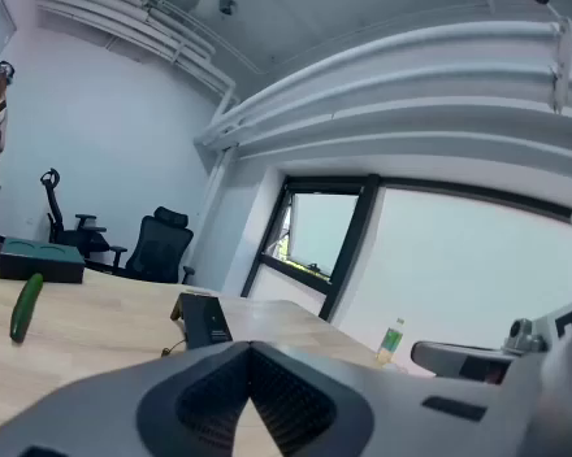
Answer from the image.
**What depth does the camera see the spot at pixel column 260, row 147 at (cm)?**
205.7 cm

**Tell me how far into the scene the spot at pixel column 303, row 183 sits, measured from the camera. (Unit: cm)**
186.1 cm

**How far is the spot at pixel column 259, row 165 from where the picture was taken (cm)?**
198.4 cm

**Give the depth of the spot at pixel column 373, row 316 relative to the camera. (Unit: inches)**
46.5 in

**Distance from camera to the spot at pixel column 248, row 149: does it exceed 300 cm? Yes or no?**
no

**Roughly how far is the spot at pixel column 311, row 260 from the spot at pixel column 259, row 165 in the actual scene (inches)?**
43.0 in

